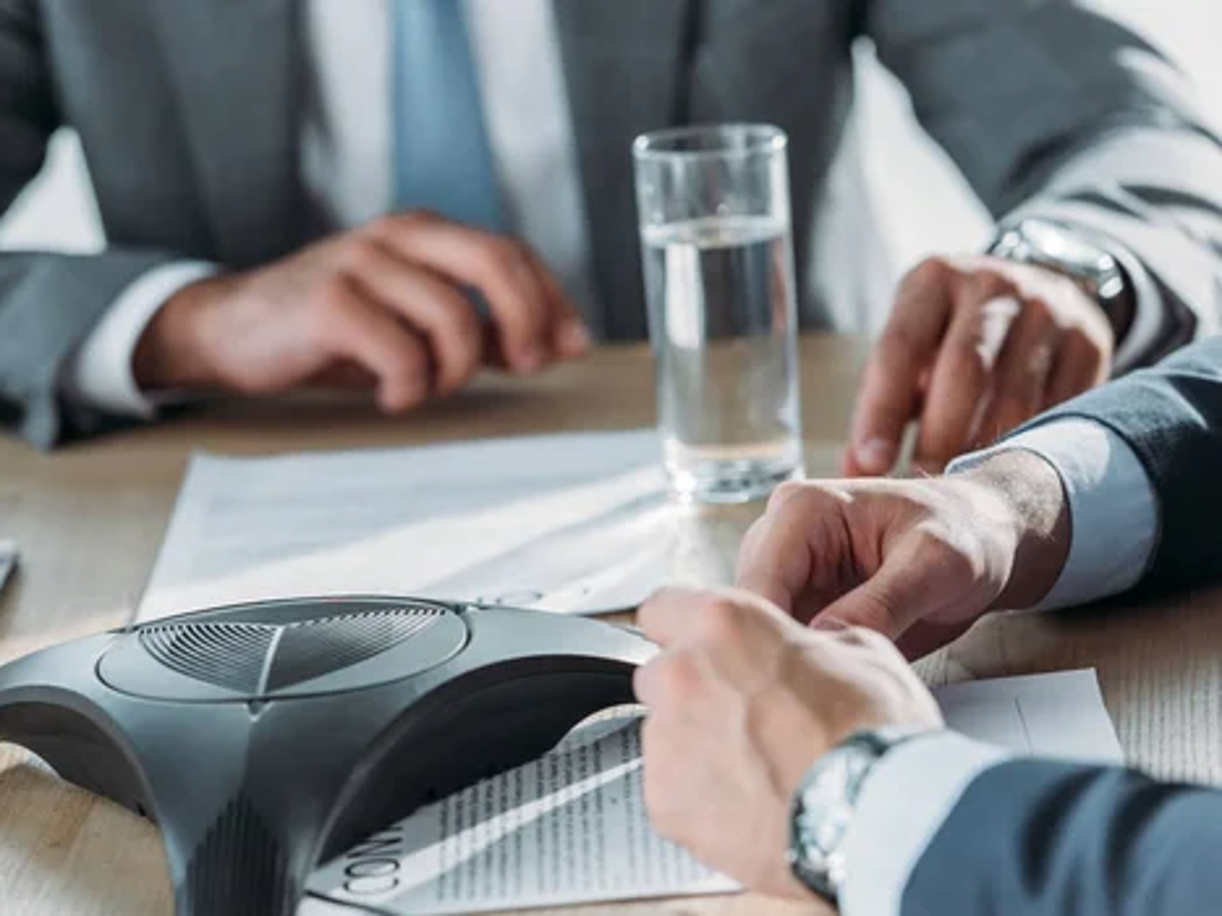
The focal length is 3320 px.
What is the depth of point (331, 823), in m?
1.073
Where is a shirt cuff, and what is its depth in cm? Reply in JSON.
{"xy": [901, 828], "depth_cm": 99.5}
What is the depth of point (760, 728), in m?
1.039
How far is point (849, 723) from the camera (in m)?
1.033
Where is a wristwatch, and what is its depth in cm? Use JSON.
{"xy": [833, 807], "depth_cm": 100.5}
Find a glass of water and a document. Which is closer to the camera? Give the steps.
Glass of water: at (720, 307), depth ≈ 147.6 cm
Document: at (608, 820), depth ≈ 110.2 cm
Comparison: 110.2 < 147.6
Answer: document
